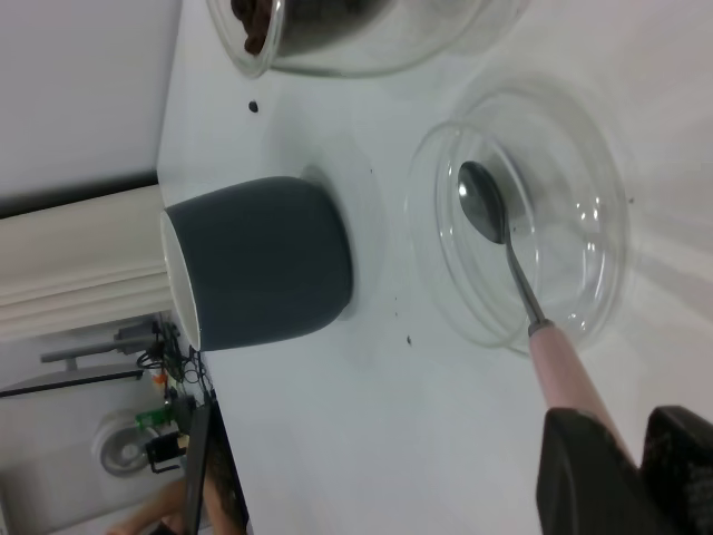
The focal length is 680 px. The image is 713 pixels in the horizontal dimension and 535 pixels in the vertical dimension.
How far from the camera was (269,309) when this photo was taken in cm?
35.3

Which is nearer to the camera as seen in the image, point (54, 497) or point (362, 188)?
point (362, 188)

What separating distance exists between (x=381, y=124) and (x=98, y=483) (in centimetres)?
302.3

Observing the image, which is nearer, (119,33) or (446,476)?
(446,476)

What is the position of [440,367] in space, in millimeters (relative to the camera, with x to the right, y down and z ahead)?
(41, 43, 309)

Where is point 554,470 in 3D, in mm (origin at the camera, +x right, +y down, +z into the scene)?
(35, 34, 117)

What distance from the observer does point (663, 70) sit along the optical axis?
167 mm

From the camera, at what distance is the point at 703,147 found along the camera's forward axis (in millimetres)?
162

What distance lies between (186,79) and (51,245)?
386 mm

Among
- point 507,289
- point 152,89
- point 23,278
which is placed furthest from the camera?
point 23,278

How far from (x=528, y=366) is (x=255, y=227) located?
0.17 meters

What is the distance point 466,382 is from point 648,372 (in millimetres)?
104

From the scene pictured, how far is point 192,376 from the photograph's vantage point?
1743 mm

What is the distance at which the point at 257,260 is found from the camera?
1.136 ft

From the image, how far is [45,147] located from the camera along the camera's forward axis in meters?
0.81

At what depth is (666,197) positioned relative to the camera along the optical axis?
0.17 meters

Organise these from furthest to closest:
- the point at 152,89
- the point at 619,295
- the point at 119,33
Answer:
1. the point at 152,89
2. the point at 119,33
3. the point at 619,295

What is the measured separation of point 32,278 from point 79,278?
0.06 metres

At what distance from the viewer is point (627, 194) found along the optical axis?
186mm

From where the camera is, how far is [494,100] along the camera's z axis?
22.9cm

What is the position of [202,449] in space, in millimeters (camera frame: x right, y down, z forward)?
(-305, 362, 1402)

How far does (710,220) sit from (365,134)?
18.6cm
